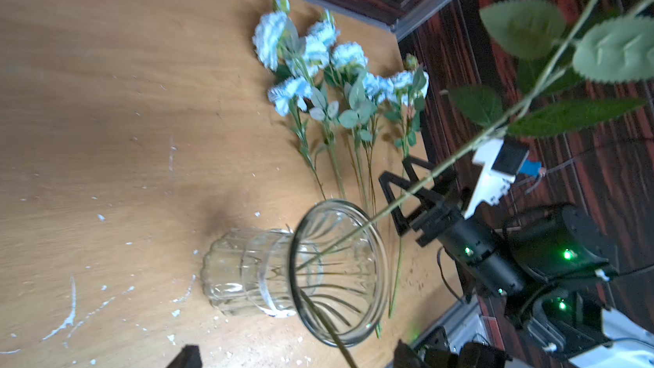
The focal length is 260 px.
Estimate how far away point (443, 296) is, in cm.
66.8
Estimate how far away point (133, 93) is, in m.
0.332
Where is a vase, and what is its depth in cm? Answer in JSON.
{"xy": [254, 280], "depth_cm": 23.5}
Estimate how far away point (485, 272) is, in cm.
32.5
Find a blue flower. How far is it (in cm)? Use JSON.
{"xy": [295, 87], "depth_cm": 42.3}
